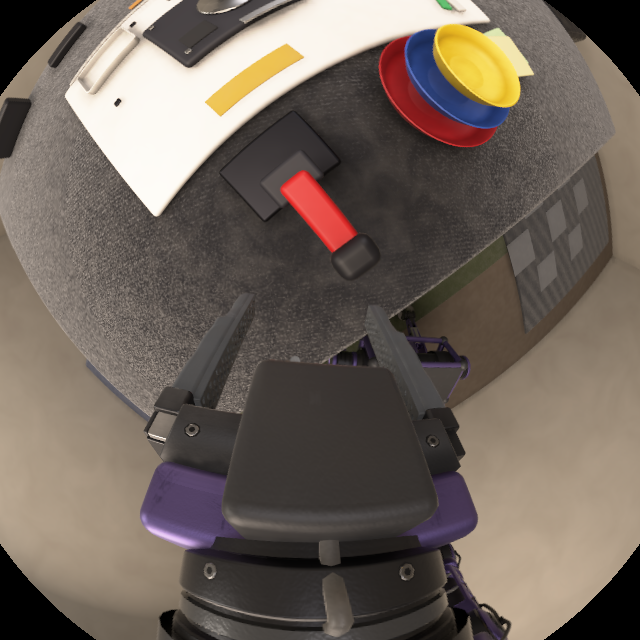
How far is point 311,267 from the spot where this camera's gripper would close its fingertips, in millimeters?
174

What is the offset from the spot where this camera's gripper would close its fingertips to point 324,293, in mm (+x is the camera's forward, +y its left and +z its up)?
(180, -13, 32)

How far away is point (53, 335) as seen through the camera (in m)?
1.03

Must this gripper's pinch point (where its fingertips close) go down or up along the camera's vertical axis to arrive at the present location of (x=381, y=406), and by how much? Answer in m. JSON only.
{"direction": "down", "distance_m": 0.024}

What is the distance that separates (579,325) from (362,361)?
6.699 ft

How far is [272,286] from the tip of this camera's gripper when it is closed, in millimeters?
189

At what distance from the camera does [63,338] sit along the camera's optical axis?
111.6 cm

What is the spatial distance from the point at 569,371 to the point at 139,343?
90.35 inches

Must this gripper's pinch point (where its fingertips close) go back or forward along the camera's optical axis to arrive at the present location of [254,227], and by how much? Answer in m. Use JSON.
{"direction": "forward", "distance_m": 0.130}

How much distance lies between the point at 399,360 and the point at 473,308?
137.7cm

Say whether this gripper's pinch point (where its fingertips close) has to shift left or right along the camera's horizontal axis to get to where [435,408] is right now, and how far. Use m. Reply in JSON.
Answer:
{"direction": "right", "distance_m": 0.051}

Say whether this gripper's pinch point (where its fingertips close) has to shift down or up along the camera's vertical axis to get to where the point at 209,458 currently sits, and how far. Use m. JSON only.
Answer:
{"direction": "down", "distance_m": 0.041}

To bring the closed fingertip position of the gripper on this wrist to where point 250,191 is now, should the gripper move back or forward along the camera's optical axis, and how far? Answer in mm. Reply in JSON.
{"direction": "forward", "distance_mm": 91}

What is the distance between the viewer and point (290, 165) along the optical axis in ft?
0.56

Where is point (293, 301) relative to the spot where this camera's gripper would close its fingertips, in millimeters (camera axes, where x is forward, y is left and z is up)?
(185, 34, 20)

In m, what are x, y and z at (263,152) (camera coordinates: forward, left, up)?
(0.235, 0.070, 0.208)

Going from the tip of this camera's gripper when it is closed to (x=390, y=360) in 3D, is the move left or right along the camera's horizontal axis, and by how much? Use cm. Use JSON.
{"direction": "right", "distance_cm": 4.2}

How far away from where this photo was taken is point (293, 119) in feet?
0.71

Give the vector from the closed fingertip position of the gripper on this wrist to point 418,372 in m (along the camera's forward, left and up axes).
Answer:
(-0.067, -0.052, -0.032)

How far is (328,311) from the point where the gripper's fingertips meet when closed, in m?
0.20
